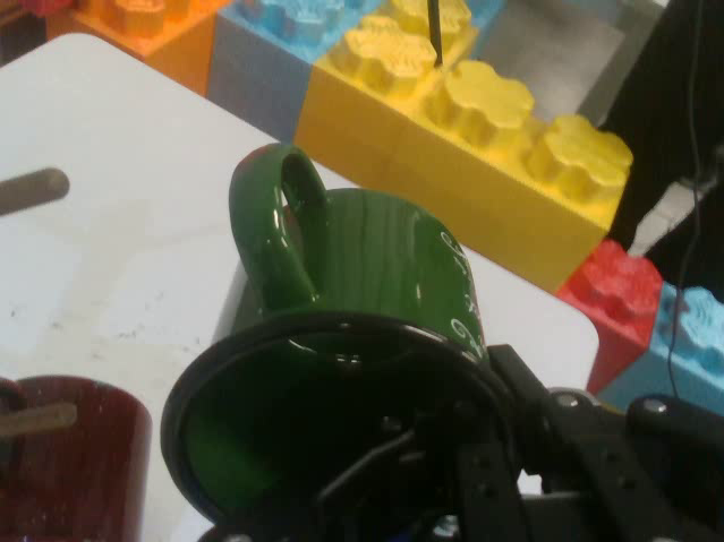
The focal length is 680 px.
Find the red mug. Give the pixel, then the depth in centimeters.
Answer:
(69,463), 31.3 centimeters

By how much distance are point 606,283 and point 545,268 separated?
0.364 ft

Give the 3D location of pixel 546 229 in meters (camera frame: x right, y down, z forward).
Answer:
(0.276, -0.063, 1.026)

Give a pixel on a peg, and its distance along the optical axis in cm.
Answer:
[33,420], 26.5 cm

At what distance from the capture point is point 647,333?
3.597 ft

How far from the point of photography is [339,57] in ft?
3.434

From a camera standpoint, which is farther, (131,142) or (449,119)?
(449,119)

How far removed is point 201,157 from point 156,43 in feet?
1.289

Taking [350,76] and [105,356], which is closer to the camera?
[105,356]

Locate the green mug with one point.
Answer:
(341, 340)

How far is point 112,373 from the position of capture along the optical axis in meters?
0.488

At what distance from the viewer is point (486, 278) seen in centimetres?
65.7

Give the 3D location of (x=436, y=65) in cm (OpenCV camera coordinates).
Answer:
(12.2, -33.7, 112.2)

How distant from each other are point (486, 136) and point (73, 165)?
0.595 meters

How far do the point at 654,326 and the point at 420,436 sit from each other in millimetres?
1078

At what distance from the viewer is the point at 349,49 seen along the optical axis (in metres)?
1.027

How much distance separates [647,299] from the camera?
1109 mm

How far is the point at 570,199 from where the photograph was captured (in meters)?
0.996

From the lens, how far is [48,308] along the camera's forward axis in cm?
50.5
